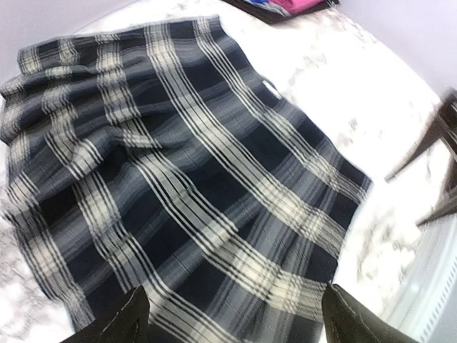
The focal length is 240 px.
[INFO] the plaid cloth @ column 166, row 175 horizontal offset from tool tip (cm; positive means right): -7.2
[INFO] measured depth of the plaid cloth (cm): 24.8
